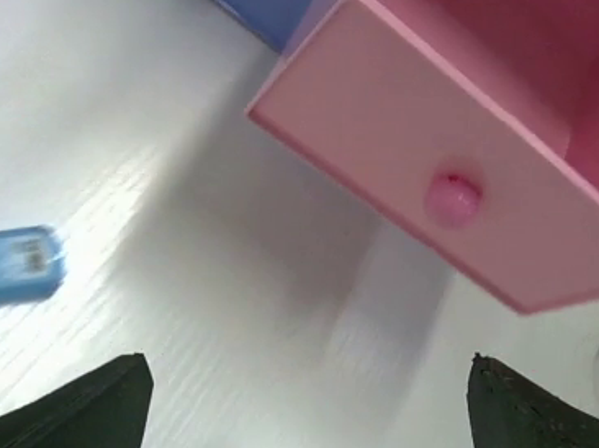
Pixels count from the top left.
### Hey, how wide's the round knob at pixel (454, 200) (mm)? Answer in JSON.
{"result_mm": 19}

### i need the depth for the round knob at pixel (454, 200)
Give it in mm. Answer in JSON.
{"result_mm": 219}

